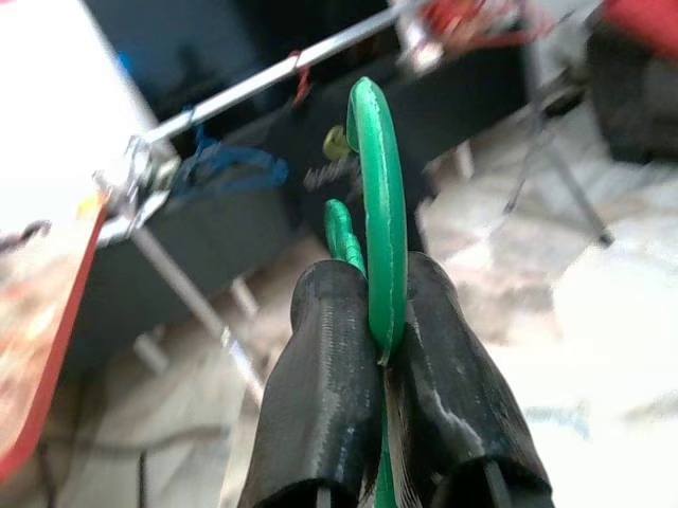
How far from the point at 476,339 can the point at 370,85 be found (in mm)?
50

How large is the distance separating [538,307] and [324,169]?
2.327 ft

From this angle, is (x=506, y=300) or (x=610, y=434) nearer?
(x=610, y=434)

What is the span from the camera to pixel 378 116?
74 millimetres

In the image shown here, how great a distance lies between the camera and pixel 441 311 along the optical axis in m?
0.070

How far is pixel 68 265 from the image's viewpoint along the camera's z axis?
0.708 metres

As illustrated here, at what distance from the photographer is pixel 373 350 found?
0.068 meters

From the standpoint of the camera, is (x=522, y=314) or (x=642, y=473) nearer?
(x=642, y=473)

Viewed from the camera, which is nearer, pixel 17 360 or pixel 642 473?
pixel 17 360

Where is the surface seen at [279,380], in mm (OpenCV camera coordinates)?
(-9, 19, 66)

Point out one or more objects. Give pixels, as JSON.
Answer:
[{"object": "green hanger", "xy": [379, 202]}]

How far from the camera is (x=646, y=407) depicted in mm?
894

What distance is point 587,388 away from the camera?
96.4cm

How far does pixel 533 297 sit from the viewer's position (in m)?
1.236

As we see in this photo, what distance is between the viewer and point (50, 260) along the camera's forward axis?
772mm

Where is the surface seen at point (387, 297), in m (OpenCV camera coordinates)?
(0.007, 0.007, 0.067)

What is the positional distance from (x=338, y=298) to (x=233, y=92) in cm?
96.2

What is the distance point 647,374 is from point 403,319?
113.3cm
